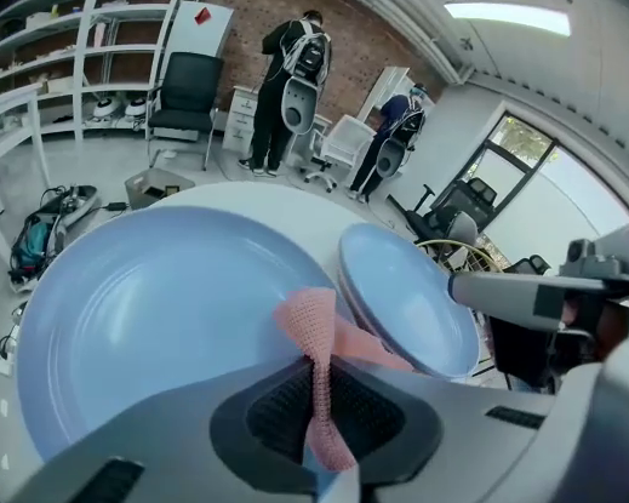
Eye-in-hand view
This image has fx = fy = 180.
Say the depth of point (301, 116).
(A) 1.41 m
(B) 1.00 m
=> A
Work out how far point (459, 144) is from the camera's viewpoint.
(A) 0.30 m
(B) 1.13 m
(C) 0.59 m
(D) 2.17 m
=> D
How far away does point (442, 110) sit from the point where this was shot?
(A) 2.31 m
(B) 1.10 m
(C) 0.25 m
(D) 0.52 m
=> A
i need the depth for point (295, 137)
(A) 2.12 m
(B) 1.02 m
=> A
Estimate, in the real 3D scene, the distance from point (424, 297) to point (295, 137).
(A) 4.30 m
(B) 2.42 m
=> B
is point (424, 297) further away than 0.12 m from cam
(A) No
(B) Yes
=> B
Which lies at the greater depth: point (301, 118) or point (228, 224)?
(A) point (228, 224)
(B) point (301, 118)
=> B
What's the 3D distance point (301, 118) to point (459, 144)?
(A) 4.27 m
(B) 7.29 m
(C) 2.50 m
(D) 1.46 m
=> C
